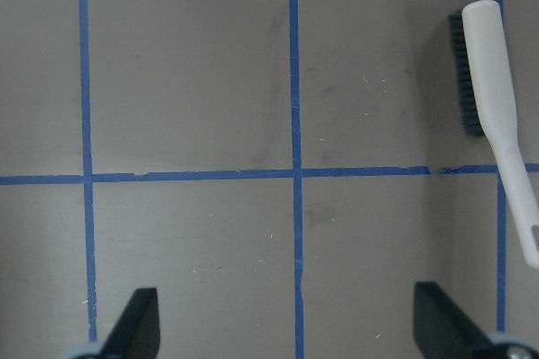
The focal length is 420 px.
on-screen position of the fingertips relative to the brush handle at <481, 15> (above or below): Below.
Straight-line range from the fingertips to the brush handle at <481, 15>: 16in.
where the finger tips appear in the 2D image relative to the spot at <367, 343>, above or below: Above.
